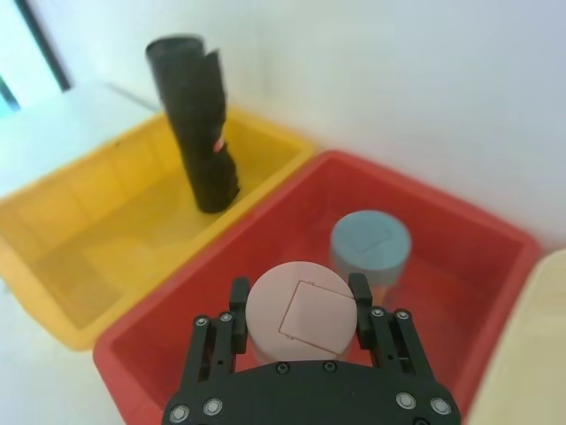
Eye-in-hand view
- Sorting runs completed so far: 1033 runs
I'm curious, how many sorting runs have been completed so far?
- 1033 runs
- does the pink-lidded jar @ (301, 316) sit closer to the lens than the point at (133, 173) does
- yes
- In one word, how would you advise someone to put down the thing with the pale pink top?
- Gently
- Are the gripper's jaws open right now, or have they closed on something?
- Closed on something
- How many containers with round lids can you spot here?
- There are two containers with round lids.
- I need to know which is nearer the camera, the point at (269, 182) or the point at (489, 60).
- I'd say the point at (489, 60).
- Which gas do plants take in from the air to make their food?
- Carbon dioxide
